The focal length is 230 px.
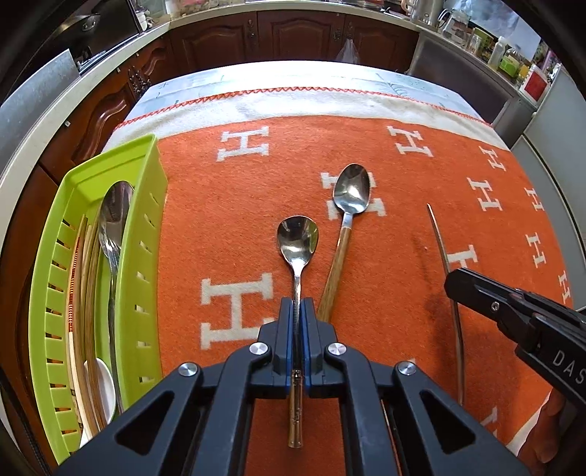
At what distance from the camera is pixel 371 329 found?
0.125 metres

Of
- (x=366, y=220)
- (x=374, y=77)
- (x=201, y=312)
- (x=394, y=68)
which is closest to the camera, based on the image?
(x=201, y=312)

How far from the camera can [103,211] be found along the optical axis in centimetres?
12.3

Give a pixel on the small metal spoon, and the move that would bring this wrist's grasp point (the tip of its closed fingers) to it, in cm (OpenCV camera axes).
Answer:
(297, 242), offset (0.4, -3.9, 1.0)

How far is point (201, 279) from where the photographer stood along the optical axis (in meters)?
0.135

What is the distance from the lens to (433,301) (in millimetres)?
131

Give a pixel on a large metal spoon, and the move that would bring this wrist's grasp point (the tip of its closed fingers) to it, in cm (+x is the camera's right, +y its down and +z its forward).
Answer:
(114,212), offset (-12.7, -6.1, -0.7)

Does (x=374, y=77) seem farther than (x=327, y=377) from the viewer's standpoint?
Yes

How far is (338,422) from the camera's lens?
101 millimetres

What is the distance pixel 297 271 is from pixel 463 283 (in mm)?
101

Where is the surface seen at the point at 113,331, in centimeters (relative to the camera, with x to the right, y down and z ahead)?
(-11.9, 5.6, 10.8)

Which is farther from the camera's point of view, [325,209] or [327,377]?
[325,209]

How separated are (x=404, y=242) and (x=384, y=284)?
37mm

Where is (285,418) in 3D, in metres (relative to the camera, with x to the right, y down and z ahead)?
(-0.004, 0.097, 0.103)

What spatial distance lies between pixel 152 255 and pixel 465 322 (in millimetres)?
227

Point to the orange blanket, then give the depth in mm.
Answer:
(227, 227), 150 mm

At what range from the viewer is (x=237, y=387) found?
58 millimetres

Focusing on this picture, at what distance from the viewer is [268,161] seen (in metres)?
0.176

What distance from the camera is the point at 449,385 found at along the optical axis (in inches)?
4.15

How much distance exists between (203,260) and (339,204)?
0.333 feet
